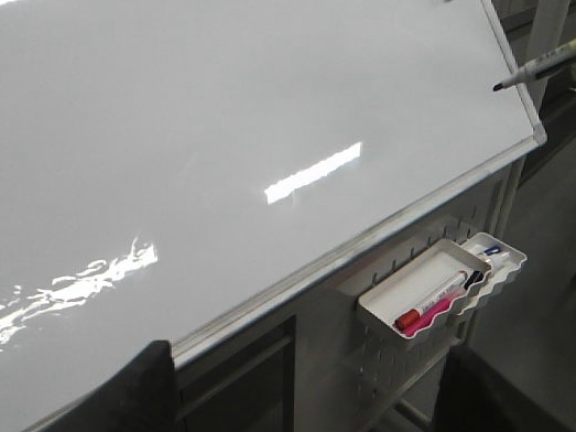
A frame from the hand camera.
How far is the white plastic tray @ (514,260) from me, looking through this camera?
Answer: approximately 849 millimetres
